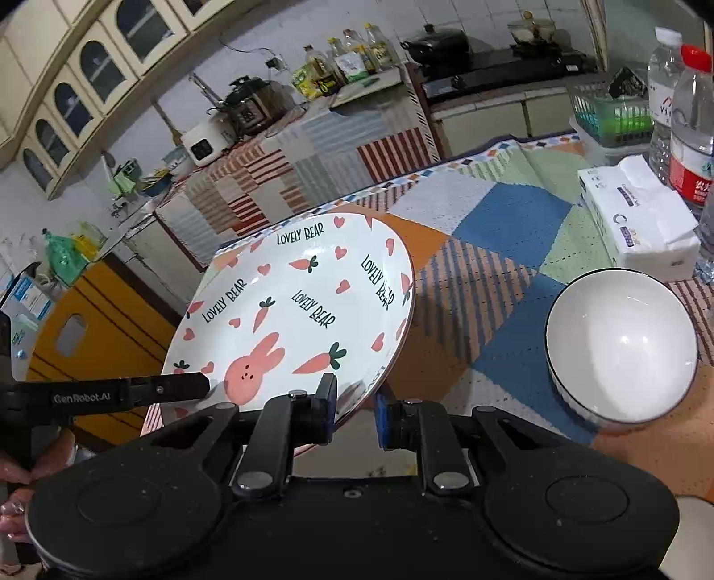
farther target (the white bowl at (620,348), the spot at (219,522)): the white bowl at (620,348)
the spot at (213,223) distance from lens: 57.0 in
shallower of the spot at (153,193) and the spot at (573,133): the spot at (573,133)
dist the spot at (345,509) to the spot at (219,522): 0.9 in
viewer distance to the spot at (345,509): 2.0 in
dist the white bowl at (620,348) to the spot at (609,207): 5.2 in
